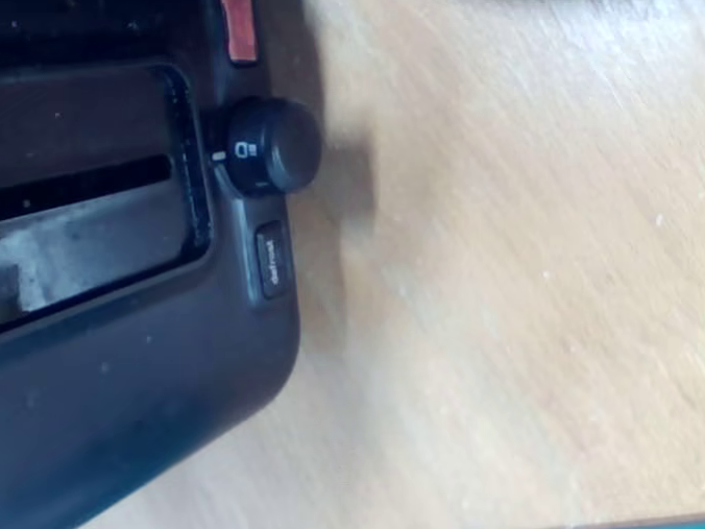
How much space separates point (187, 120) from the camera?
10.60 inches

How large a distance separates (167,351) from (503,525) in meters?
0.175

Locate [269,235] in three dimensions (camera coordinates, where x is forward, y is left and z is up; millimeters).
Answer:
(305, 33, 12)

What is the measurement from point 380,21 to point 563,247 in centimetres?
11.8

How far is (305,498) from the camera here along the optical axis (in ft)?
1.336

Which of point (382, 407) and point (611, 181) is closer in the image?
point (611, 181)

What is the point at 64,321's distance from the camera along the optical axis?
0.227 m

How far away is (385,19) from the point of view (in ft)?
1.053

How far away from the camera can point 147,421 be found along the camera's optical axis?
0.260 metres

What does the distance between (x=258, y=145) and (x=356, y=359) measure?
131 millimetres

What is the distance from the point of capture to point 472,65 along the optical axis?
0.305 m

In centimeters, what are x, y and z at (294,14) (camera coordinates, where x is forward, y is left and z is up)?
(34.3, 2.5, 11.0)

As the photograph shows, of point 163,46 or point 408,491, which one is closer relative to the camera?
point 163,46

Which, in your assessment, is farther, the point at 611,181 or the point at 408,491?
the point at 408,491

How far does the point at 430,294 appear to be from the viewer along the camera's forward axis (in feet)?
1.109

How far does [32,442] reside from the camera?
220 millimetres

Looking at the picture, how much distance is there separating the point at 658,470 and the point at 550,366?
53mm

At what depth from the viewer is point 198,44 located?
0.900 feet

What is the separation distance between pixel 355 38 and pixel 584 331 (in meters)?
0.151

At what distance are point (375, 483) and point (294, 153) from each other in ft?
0.585

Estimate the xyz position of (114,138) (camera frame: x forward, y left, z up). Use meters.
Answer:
(0.246, 0.077, 0.041)
